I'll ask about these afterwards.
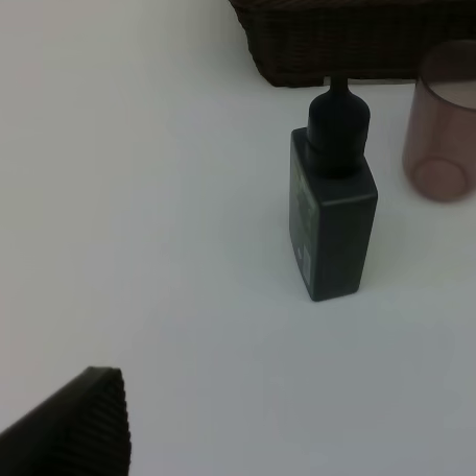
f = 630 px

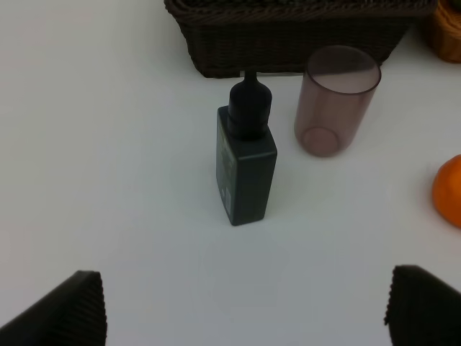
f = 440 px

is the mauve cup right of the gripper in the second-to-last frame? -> yes
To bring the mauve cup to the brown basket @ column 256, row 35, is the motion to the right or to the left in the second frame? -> left
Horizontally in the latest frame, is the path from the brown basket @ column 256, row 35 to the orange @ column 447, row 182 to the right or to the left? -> right
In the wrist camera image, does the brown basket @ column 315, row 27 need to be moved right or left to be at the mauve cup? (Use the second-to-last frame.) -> right
